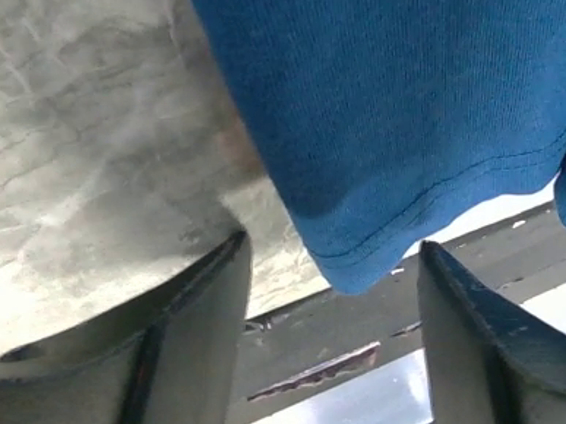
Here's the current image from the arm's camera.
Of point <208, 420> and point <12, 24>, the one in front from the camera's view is point <12, 24>.
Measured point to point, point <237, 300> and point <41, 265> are 4.3 centimeters apart.
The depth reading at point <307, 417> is 34.8 centimeters.
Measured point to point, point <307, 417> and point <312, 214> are 24.9 centimeters apart.
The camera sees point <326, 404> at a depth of 33.6 centimeters.
